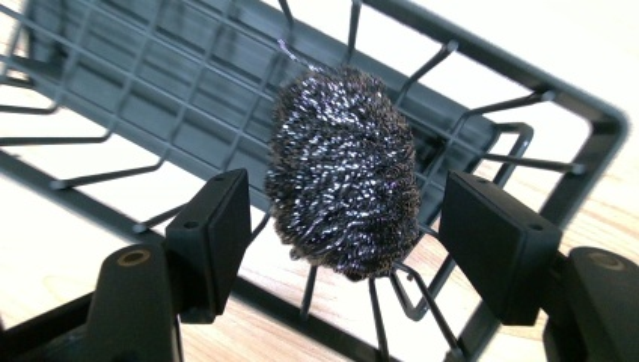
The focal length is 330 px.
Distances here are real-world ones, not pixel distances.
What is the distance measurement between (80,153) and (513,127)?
233 mm

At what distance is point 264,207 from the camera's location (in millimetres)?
180

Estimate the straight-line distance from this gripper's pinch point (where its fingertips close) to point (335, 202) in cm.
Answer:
1.3

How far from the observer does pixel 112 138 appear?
0.640 feet

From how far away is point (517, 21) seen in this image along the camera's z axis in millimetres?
172

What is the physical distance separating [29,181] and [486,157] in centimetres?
15.8

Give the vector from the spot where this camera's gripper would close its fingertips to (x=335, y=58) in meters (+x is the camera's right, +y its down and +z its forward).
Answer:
(-0.001, -0.063, 0.039)

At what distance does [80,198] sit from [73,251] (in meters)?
0.146

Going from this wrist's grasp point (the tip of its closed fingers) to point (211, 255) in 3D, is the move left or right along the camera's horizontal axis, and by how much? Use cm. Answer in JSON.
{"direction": "left", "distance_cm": 3.2}

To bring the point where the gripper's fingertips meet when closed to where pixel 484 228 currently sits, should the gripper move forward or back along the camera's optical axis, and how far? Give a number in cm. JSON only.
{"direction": "back", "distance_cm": 3.3}

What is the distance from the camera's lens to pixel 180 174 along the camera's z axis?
195mm

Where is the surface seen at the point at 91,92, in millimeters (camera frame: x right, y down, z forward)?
(-121, -47, 173)

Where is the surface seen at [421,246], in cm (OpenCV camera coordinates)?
(5.9, 3.8, 19.0)

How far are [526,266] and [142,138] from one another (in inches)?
7.22

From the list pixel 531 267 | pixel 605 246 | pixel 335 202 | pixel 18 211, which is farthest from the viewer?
pixel 18 211

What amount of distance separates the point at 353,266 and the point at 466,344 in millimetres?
36

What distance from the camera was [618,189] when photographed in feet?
0.585

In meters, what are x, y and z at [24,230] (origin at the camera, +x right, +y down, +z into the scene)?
(-0.188, 0.032, 0.208)

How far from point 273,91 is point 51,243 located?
17.8 centimetres

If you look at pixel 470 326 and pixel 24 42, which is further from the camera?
pixel 24 42

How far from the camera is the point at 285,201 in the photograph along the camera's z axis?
10.3 cm

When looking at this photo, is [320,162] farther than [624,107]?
No

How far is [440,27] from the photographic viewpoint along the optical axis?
0.269 feet

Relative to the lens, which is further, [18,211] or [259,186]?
[18,211]

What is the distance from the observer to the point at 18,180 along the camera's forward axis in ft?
0.306

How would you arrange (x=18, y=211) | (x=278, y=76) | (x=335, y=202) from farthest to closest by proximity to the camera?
(x=18, y=211) → (x=278, y=76) → (x=335, y=202)

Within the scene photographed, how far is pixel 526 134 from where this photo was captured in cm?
12.1
